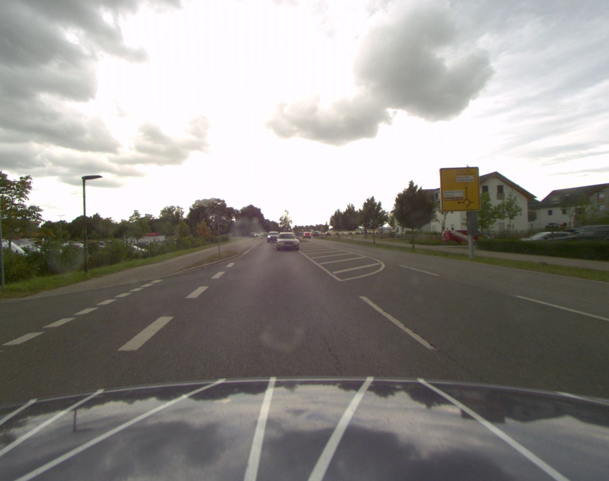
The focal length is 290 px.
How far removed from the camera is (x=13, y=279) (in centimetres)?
1110

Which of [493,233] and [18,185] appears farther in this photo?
[493,233]

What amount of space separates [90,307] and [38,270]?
29.3ft

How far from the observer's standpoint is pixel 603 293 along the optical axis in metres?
8.17

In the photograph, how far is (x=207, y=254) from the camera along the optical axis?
75.6 feet

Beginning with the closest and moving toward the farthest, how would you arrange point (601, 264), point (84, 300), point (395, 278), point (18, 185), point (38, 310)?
1. point (38, 310)
2. point (84, 300)
3. point (395, 278)
4. point (18, 185)
5. point (601, 264)

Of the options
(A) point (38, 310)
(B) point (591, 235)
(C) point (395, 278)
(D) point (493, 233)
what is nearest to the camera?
(A) point (38, 310)

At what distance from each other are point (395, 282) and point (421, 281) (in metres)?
0.92

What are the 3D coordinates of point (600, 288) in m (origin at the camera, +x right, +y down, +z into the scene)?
(7.88, 1.29, 8.74)

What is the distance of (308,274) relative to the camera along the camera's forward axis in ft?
35.3

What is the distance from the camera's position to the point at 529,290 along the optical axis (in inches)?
329

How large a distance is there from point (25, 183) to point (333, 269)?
1520 cm

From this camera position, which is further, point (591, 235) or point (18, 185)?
point (591, 235)

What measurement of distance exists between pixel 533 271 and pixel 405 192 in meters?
18.3

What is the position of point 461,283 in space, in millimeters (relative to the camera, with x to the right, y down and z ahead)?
(4594, 1274, 9183)

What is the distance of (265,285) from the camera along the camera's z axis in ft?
28.5

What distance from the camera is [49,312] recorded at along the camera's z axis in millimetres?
6096

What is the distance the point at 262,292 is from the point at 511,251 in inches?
1003

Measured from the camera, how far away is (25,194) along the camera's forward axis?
12171 millimetres

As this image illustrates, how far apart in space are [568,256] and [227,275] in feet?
75.3

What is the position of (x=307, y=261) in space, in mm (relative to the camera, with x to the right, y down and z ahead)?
(81, 1095, 15630)

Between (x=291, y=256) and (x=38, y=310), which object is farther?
(x=291, y=256)

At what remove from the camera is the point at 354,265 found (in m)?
13.7
